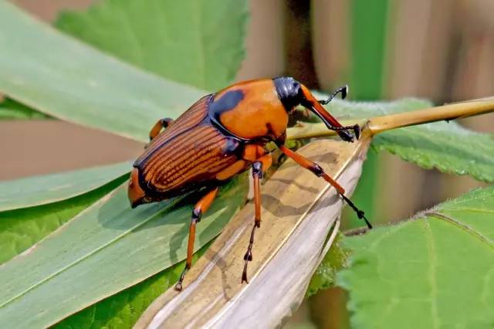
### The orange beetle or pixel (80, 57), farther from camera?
pixel (80, 57)

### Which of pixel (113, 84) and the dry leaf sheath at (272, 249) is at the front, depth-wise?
dry leaf sheath at (272, 249)

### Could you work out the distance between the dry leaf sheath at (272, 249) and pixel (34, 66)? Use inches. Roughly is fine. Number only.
3

